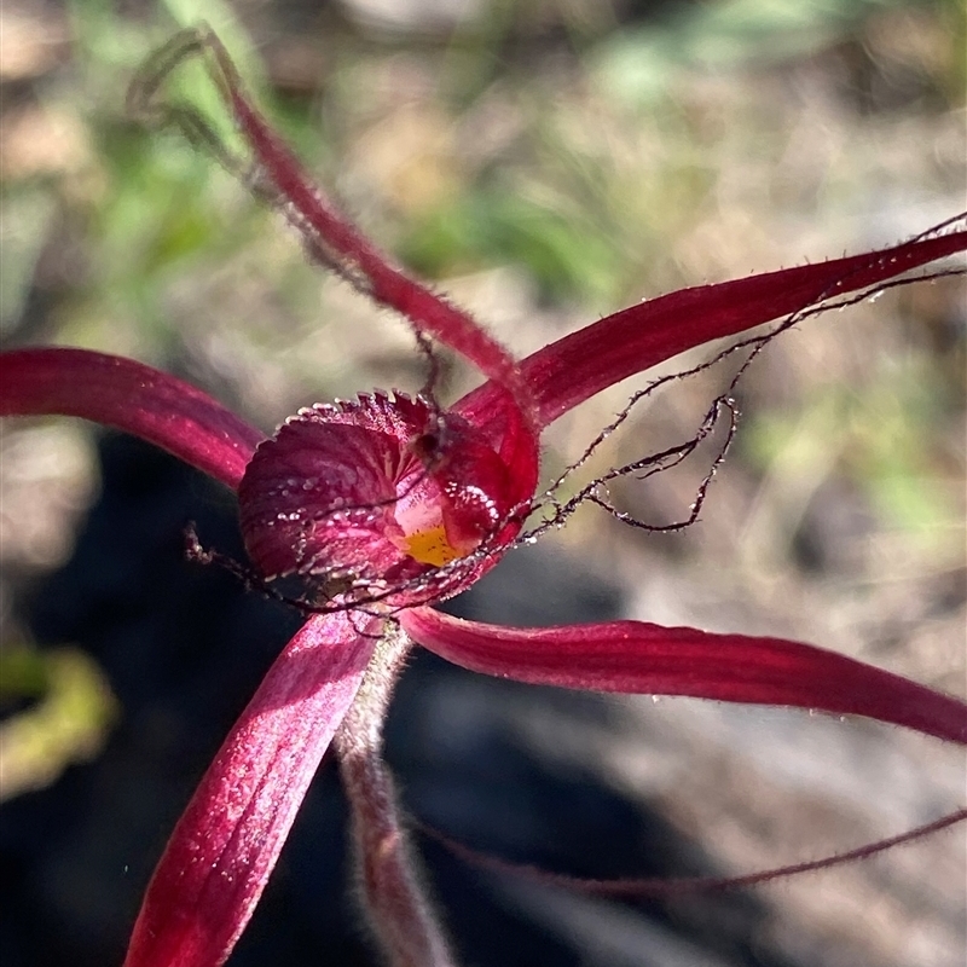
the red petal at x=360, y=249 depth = 0.11 meters.
